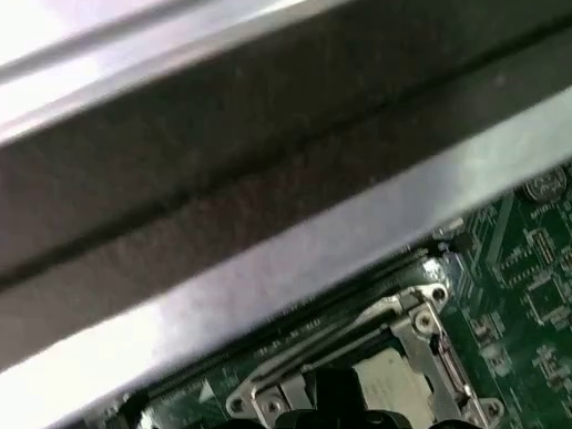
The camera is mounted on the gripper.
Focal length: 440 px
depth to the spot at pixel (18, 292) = 2.9 cm
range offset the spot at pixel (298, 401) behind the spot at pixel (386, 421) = 6.5 cm
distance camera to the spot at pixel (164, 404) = 17.4 cm
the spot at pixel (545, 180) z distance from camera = 18.6 cm
